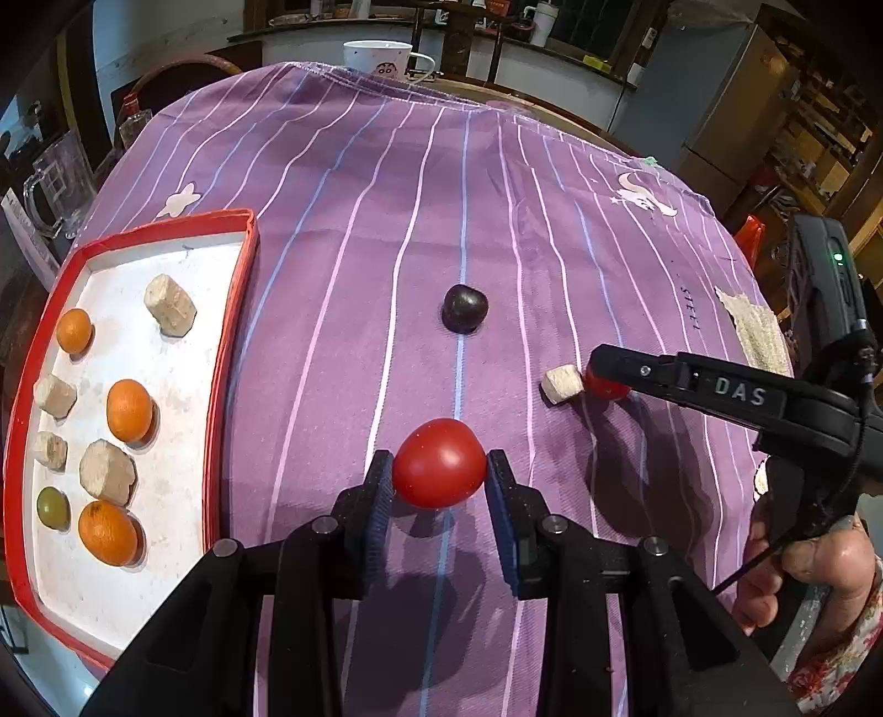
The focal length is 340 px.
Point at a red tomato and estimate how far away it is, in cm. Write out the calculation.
Location: (441, 463)
Opposite edges: (395, 490), (479, 442)
Apparent size = √((479 − 395)² + (490 − 442)²) = 97 px
Actual size ≈ 3.3 cm
Depth = focal length × actual size ÷ apparent size = 340 × 3.3 ÷ 97 = 11.6 cm
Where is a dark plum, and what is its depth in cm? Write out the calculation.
Location: (464, 309)
Opposite edges: (454, 333), (473, 288)
Apparent size = √((473 − 454)² + (333 − 288)²) = 49 px
Actual size ≈ 3.0 cm
Depth = focal length × actual size ÷ apparent size = 340 × 3.0 ÷ 49 = 20.8 cm
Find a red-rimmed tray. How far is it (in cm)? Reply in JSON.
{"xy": [228, 352], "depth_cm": 15.8}
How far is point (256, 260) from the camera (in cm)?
20.9
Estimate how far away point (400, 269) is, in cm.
22.7
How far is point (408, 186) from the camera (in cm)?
27.5
